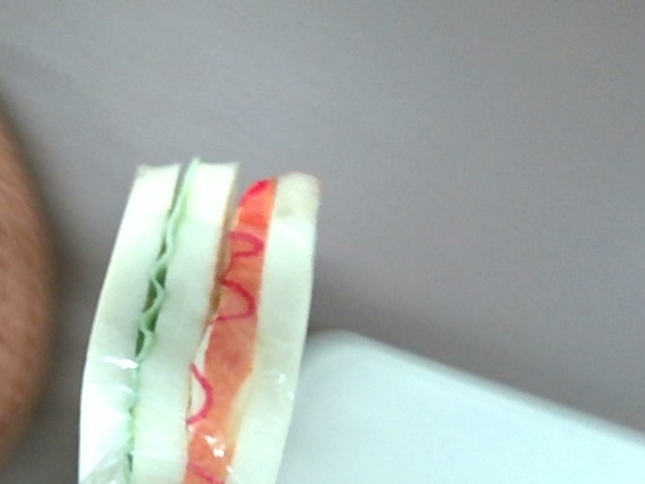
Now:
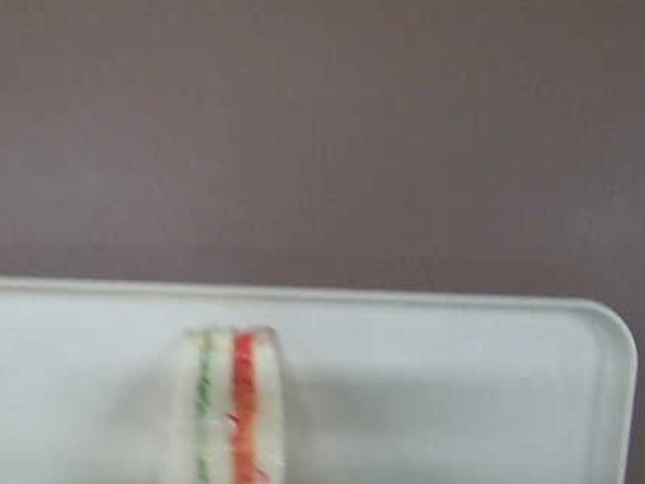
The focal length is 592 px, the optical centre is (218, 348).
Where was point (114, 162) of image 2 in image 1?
[517, 266]
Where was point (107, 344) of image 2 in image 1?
[440, 422]
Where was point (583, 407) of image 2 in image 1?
out of view
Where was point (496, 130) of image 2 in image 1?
out of view
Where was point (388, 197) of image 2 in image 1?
out of view
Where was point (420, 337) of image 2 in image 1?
out of view
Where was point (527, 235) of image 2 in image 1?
out of view
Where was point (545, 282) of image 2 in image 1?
out of view
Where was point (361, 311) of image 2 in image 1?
out of view
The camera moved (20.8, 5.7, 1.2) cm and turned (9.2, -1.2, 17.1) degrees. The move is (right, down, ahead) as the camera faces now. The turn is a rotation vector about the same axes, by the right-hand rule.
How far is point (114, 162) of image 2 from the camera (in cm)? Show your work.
Same point in image 1: (517, 266)
Lens distortion: small
With the camera's turn undone = (517, 266) rotated by (-9.2, 1.2, -17.1) degrees = (503, 275)
Parallax in x = 503 - 114 = 389 px
Pixels from centre = 503 - 218 = 285 px
Depth = (focal length × move right - pixels from centre × move ahead) / parallax = (592 × 20.8 - 285 × 1.2) / 389 = (12313.6 - 342) / 389 = 11971.6 / 389 = 30.8 cm
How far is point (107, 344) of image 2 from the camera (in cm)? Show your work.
Same point in image 1: (440, 422)
Lens distortion: small
With the camera's turn undone = (440, 422) rotated by (-9.2, 1.2, -17.1) degrees = (486, 447)
Parallax in x = 486 - 107 = 379 px
Pixels from centre = 486 - 218 = 268 px
Depth = (focal length × move right - pixels from centre × move ahead) / parallax = (592 × 20.8 - 268 × 1.2) / 379 = (12313.6 - 321.6) / 379 = 11992 / 379 = 31.6 cm
